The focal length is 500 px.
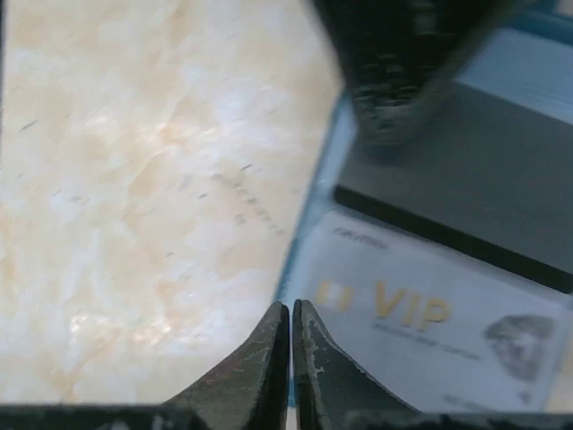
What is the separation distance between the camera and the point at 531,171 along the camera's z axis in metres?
0.162

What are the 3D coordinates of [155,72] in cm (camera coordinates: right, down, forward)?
(-4.7, -5.1, 18.5)

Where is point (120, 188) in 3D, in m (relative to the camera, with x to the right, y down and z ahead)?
(-0.061, -0.009, 0.187)

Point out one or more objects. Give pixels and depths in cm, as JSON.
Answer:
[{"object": "grey card", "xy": [498, 181], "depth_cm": 16.3}, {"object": "VIP card", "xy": [439, 309], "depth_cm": 16.4}]

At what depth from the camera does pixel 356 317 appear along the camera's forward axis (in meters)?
0.165

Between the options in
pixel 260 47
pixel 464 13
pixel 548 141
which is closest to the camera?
pixel 464 13

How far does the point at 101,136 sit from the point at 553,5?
0.163m

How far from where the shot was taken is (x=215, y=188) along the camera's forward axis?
184 millimetres

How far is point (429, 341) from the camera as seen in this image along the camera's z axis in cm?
16.3

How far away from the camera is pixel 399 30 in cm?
10.9

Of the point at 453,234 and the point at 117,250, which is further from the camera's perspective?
the point at 117,250

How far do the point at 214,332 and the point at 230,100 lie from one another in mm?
85

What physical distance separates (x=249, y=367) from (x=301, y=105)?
0.368ft

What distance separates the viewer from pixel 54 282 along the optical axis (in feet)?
0.624

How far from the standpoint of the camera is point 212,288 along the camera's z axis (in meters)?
0.185

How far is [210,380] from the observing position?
0.087m

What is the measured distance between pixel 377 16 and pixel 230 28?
8.7 centimetres

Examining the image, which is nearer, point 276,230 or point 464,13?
point 464,13
